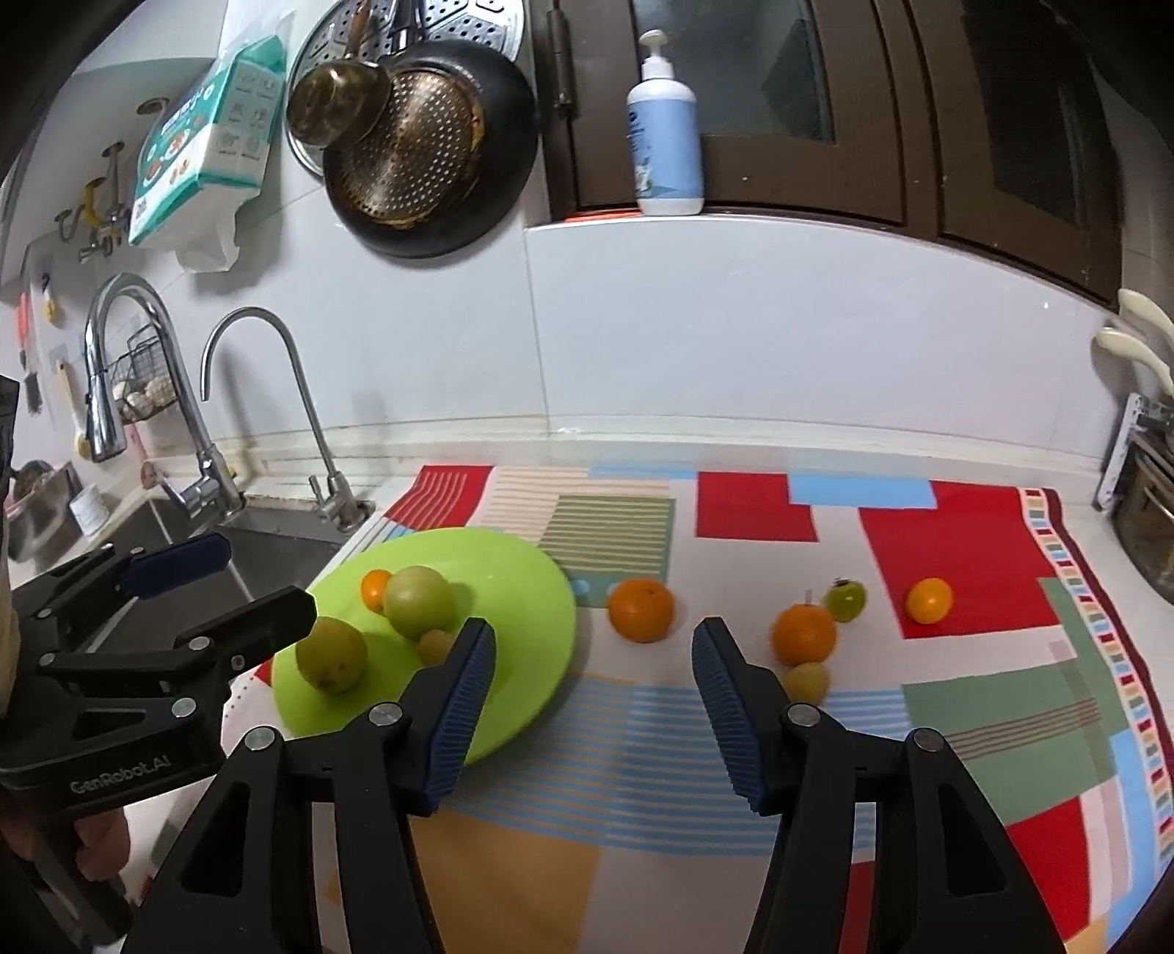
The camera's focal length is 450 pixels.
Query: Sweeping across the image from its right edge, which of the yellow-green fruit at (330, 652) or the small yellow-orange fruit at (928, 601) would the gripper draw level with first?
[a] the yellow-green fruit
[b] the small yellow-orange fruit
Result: b
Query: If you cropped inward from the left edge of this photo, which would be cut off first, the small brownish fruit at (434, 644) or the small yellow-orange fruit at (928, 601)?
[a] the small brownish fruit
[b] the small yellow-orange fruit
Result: a
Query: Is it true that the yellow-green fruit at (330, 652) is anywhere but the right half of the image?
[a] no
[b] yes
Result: b
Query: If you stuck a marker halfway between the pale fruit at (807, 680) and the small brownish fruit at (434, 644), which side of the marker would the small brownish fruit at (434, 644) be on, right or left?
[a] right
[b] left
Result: b
